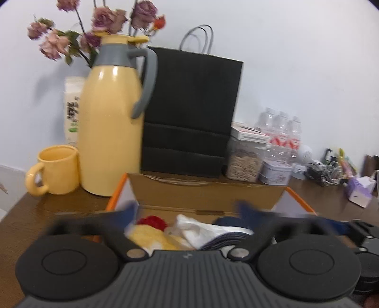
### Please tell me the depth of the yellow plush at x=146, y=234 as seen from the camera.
169 millimetres

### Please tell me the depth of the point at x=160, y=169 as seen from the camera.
475 millimetres

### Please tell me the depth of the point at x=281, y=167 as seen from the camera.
493 millimetres

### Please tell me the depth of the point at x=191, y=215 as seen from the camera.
320 millimetres

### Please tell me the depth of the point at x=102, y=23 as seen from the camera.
246 millimetres

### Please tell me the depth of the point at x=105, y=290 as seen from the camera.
38 millimetres

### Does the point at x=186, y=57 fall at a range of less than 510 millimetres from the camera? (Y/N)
Y

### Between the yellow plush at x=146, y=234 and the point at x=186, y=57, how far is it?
404 millimetres

